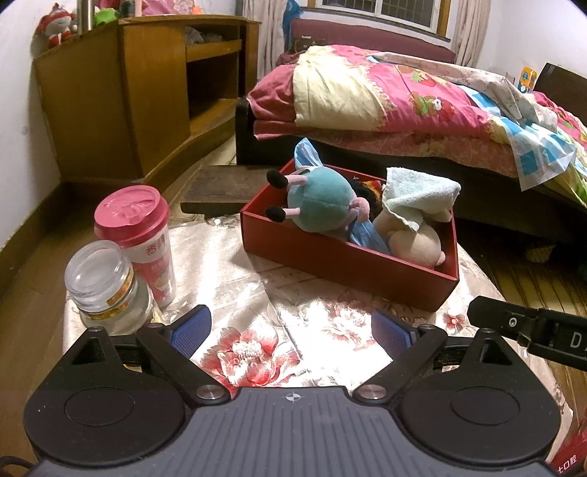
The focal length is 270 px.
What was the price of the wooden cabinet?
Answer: The photo cannot show that.
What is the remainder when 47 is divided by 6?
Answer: The remainder is 5.
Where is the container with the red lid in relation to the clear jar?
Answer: The container with the red lid is next to the clear jar, just behind it.
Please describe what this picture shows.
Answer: The picture shows a black gripper in front of a floral-covered surface holding two lidded containers and a box of soft toys, with a wooden cabinet and a bed in the background.
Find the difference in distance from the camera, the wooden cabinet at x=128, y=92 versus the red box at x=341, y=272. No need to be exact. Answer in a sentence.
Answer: The wooden cabinet at x=128, y=92 is 22 centimetres farther back.
